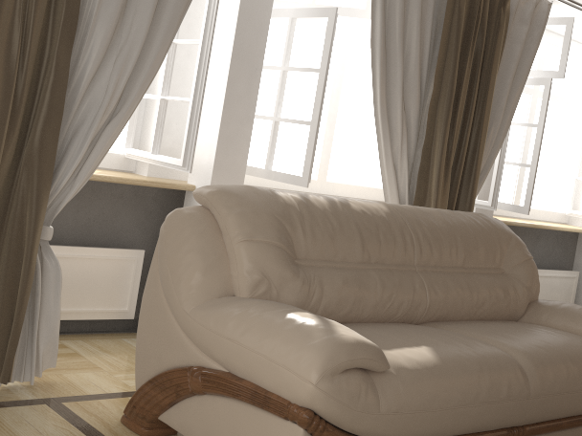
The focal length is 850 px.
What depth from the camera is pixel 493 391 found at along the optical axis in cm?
288

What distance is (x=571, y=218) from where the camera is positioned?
714 cm

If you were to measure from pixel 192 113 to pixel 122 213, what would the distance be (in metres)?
0.78

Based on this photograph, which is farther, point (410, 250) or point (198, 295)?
point (410, 250)

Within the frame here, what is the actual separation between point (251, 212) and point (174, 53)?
53.4 inches

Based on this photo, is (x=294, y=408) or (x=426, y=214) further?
(x=426, y=214)

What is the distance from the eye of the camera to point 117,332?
14.2 feet

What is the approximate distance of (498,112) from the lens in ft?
16.1

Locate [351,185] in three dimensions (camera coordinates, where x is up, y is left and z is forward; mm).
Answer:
(206, -390, 5423)

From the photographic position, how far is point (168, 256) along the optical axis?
298 cm

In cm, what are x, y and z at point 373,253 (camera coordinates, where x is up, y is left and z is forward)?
(-14, -32, 331)

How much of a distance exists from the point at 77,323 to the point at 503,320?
80.1 inches

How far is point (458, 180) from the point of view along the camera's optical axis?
4.70 meters

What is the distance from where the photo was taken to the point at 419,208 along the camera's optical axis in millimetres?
3750

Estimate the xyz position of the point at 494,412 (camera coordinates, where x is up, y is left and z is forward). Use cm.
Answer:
(-66, -69, 289)

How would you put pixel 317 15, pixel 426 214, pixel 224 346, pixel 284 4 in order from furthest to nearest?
pixel 284 4, pixel 317 15, pixel 426 214, pixel 224 346

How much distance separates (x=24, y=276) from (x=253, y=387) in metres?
1.09

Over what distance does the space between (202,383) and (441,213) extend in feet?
5.03

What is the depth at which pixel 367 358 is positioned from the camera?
97.8 inches

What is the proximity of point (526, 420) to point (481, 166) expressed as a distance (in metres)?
2.12

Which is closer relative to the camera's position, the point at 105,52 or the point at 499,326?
the point at 105,52

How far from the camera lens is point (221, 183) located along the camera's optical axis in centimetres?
418

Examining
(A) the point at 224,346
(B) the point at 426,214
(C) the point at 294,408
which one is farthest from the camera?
(B) the point at 426,214
